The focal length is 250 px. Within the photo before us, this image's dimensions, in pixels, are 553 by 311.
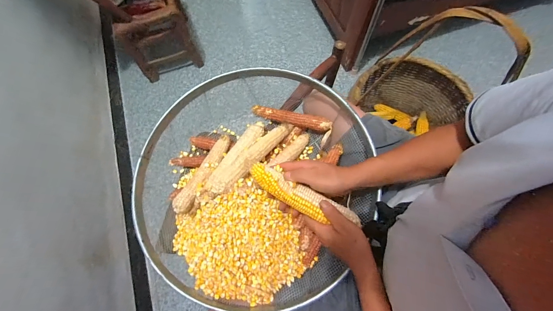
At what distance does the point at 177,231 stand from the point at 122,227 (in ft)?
1.219

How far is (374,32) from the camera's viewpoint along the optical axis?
1.101 metres

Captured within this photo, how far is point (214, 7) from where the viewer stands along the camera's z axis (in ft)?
4.275

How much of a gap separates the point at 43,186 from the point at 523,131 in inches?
40.55

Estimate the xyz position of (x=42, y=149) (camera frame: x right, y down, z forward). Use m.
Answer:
(-0.720, -0.019, 0.764)

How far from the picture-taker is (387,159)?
427 millimetres

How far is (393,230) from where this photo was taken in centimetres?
38.7

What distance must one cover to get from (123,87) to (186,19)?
1.542ft

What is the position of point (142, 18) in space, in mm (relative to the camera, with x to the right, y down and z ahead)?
(-485, -493, 898)

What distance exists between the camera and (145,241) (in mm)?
505

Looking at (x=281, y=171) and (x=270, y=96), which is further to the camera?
(x=270, y=96)

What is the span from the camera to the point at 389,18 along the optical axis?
103.8cm

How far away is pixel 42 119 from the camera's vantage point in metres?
0.803

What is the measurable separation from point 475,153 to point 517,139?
58 mm

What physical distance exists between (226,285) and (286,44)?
1110 mm

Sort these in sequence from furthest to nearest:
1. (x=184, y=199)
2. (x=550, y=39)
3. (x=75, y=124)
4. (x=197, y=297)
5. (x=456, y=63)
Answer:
(x=550, y=39) > (x=456, y=63) > (x=75, y=124) > (x=184, y=199) > (x=197, y=297)

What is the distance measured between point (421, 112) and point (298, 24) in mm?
748

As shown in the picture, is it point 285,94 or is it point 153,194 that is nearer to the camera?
point 153,194

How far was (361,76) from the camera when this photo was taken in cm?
80.0

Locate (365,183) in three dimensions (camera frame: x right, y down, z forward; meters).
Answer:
(0.153, 0.048, 0.428)

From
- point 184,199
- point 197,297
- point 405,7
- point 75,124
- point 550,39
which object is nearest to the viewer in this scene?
point 197,297

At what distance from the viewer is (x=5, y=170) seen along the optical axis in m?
0.671

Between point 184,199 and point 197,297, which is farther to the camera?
point 184,199
